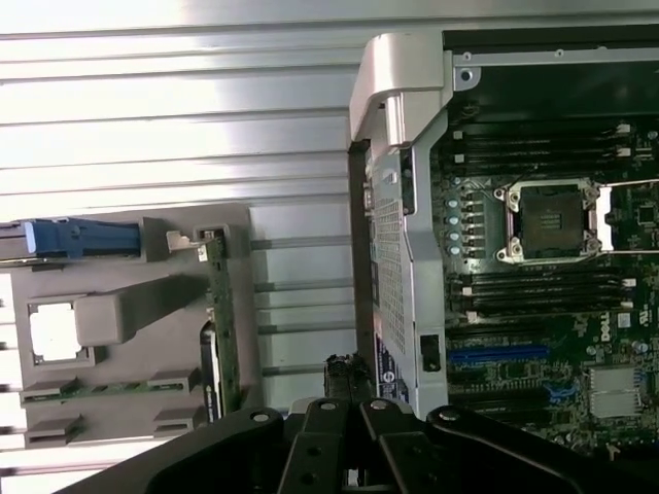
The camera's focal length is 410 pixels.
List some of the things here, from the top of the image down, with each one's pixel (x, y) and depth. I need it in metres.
silver computer case: [406, 83]; 0.210 m
green circuit board: [547, 233]; 0.364 m
green circuit board: [219, 294]; 0.306 m
silver CPU chip: [53, 328]; 0.352 m
green circuit board: [76, 390]; 0.356 m

